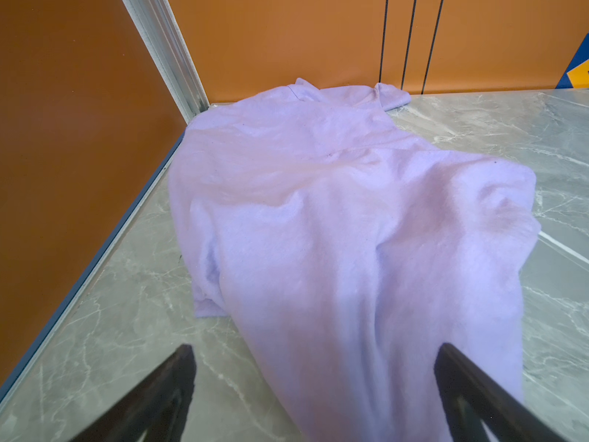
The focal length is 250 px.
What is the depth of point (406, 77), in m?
0.411
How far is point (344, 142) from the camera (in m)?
0.325
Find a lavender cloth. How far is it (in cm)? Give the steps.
Position in the image: (356, 238)
Endpoints: (184, 260), (524, 260)
Size in the image = 524 - 184 = 340 px
Physical size ≈ 23.1 cm
Depth = focal length × physical size / size in the image = 250 × 23.1 / 340 = 17.0 cm
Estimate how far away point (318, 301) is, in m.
0.153
